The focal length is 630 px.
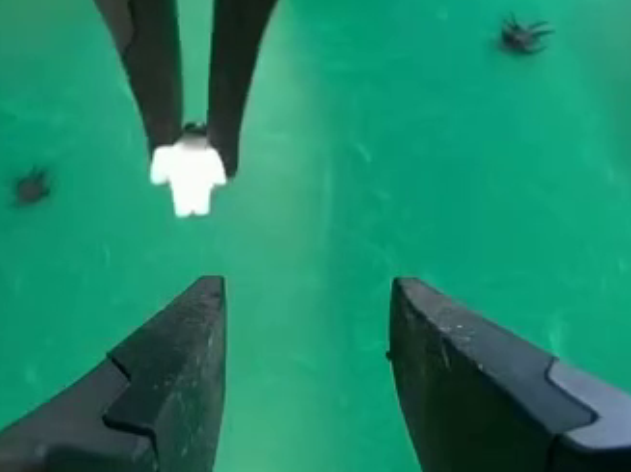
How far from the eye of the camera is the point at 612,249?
0.318 metres

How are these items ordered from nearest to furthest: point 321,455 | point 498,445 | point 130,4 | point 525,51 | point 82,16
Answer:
point 498,445
point 130,4
point 321,455
point 525,51
point 82,16

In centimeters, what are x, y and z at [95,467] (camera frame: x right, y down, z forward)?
(-1.6, 1.6, 4.4)

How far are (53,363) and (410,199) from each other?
20.5 cm

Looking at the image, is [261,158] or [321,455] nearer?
[321,455]

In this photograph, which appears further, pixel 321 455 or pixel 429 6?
pixel 429 6

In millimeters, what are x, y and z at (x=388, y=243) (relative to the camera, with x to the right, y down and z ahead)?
(37, 4, 330)

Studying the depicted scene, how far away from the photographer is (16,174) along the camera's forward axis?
1.212 ft

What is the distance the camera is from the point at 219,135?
0.513 ft

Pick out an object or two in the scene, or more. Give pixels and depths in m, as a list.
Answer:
- trinket [192, 176]: 0.155 m

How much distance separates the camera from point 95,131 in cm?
37.7

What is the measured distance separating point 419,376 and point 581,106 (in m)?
0.304

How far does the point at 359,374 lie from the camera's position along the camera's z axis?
30.4cm

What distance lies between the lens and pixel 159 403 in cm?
6.4

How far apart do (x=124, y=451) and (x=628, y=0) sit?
16.26 inches

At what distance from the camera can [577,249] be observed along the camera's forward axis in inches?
12.58

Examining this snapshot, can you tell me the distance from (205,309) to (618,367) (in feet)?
0.849

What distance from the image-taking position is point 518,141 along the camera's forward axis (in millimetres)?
348
